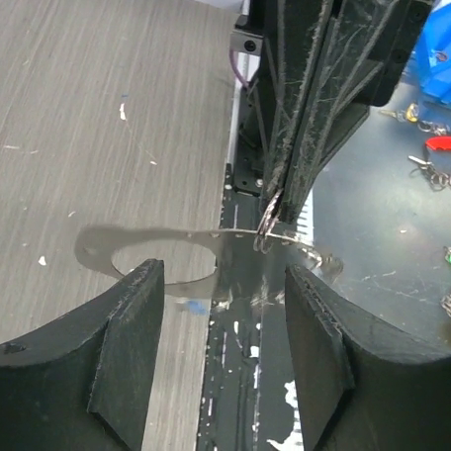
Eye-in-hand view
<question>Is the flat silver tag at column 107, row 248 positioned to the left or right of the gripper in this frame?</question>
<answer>Going by the photo, left.</answer>
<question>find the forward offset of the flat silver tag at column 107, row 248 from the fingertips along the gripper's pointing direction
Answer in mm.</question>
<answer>204 mm.</answer>
